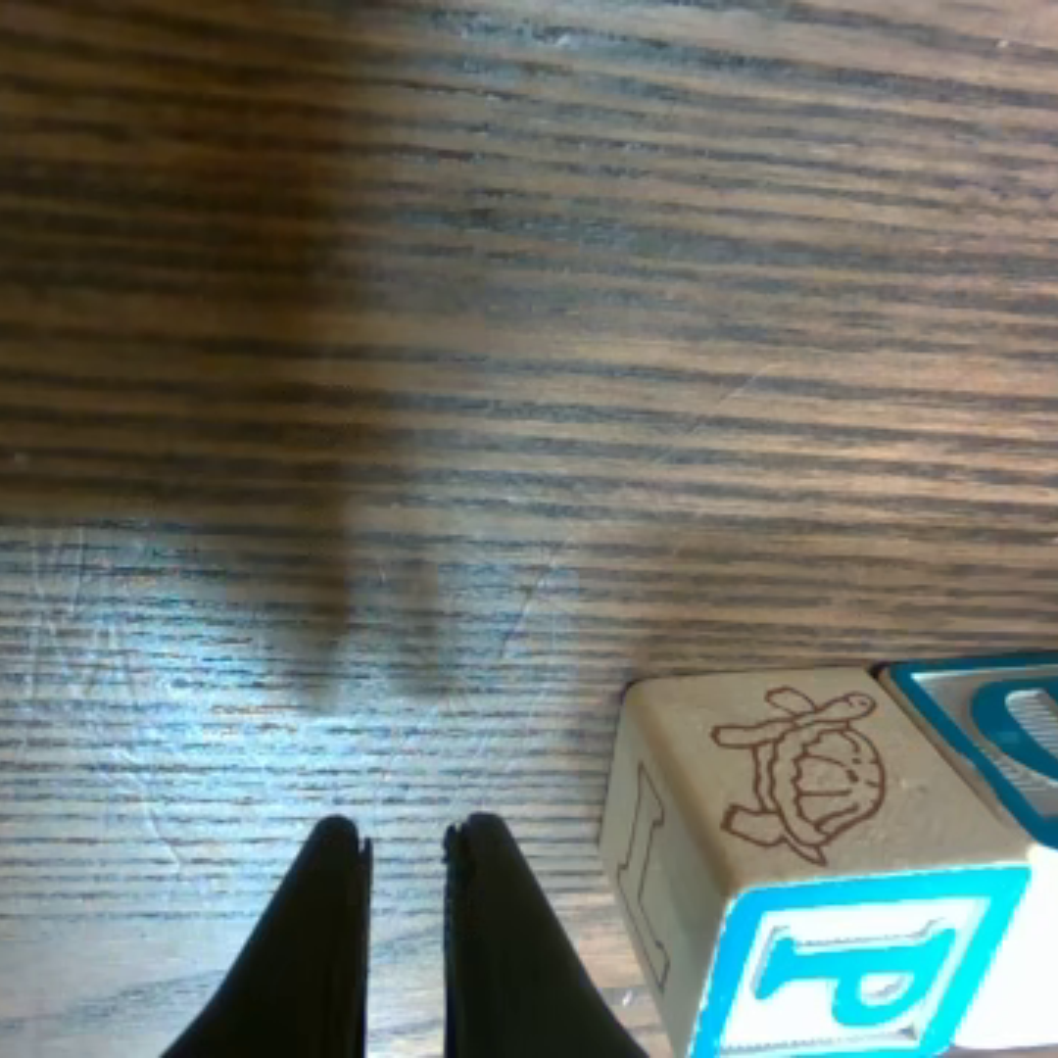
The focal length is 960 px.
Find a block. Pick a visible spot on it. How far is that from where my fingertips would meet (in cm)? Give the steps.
Where the fingertips would meet: pixel (384, 869), depth ~ 9.5 cm
Block: pixel (818, 871), depth ~ 8.6 cm
Ahead = object depth - fingertip depth = 8.6 - 9.5 = -0.9 cm
Right of the fingertips ~ 3.9 cm
Down from the fingertips ~ -0.3 cm
Distance = sqrt(ahead**2 + right**2 + down**2) = sqrt((-0.9)**2 + 3.9**2 + (-0.3)**2) = 4.0 cm
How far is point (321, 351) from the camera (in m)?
0.088
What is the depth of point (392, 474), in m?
0.095
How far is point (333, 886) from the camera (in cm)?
7.7
